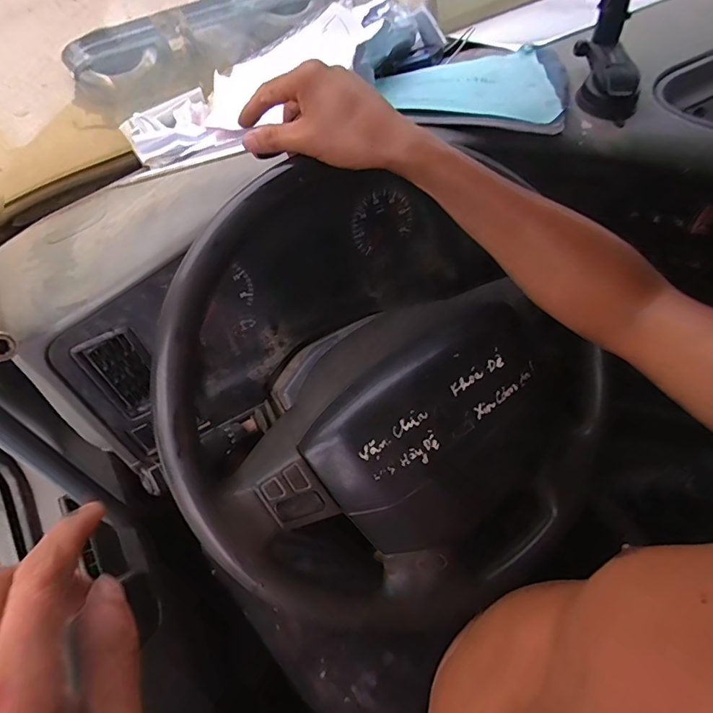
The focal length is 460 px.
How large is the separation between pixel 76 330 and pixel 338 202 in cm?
32.8

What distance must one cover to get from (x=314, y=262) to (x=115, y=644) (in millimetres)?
476

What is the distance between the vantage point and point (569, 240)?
0.37 m

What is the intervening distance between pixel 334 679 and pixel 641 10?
1.10 metres

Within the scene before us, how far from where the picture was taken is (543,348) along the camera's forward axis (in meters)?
0.47

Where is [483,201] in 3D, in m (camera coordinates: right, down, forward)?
(0.100, -0.123, 0.367)

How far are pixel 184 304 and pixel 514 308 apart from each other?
11.77 inches

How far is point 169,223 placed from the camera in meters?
0.45

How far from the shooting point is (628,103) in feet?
1.75

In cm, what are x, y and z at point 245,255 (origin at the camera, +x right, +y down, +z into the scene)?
(-13.5, -12.3, 56.4)

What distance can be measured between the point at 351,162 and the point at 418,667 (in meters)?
0.53

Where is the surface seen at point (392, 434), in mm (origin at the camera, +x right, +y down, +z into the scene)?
(30, 66, 390)

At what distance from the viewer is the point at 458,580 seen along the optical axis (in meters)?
0.44

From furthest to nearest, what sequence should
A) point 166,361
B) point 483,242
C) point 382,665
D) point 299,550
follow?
point 299,550, point 382,665, point 483,242, point 166,361

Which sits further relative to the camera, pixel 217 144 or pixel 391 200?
pixel 391 200

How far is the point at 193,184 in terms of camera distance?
0.45 meters

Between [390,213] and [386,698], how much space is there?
0.57 meters

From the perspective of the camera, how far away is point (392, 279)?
0.63 meters

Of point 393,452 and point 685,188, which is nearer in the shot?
point 393,452

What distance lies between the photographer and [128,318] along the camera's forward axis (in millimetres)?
454

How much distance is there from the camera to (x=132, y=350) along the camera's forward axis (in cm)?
48.3

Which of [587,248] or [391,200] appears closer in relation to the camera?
[587,248]

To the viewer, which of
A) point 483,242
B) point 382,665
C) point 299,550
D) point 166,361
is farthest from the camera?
point 299,550
